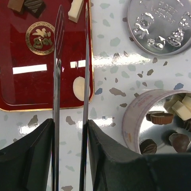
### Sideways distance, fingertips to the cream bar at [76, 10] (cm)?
0.6 to the right

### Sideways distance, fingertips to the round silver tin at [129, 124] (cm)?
9.1 to the right

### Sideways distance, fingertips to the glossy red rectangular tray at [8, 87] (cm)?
11.1 to the left

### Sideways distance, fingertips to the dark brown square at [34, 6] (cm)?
5.9 to the left

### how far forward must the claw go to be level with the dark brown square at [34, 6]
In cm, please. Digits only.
18.5

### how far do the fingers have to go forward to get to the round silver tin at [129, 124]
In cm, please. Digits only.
5.1

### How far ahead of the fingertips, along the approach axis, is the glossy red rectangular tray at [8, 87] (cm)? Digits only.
10.7

